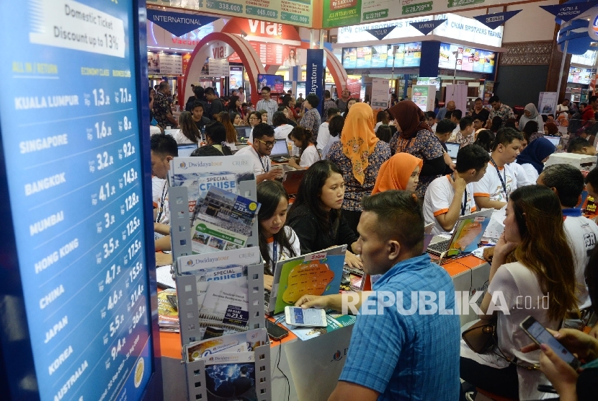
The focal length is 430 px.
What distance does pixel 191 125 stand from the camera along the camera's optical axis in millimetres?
6008

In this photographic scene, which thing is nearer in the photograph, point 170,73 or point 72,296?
point 72,296

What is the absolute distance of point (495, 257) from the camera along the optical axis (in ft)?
8.30

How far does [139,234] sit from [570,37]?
10.4 meters

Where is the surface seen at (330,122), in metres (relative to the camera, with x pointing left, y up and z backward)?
(-0.42, 1.05, -5.85)

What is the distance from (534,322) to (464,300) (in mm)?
1536

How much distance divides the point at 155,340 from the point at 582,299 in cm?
253

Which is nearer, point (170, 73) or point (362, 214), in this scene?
point (362, 214)

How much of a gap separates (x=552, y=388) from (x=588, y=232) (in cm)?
114

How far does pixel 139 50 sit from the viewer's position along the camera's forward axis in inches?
47.0

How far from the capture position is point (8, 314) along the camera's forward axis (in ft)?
2.33

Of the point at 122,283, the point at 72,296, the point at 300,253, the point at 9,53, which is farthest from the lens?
the point at 300,253

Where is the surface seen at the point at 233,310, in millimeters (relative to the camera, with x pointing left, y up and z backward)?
(228, -385, -1512)

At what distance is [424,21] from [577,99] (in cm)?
994

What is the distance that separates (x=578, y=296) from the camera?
262 cm

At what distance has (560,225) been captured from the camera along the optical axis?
2.14 meters

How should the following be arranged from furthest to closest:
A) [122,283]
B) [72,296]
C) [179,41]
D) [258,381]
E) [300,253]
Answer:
[179,41] > [300,253] > [258,381] > [122,283] > [72,296]

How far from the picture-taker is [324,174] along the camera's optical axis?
290 centimetres

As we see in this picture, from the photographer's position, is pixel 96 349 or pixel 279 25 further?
pixel 279 25

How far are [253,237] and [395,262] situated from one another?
528mm

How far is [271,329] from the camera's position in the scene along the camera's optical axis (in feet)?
6.70

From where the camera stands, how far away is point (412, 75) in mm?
14289

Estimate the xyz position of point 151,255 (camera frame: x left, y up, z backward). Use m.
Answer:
(0.48, -0.18, -1.40)
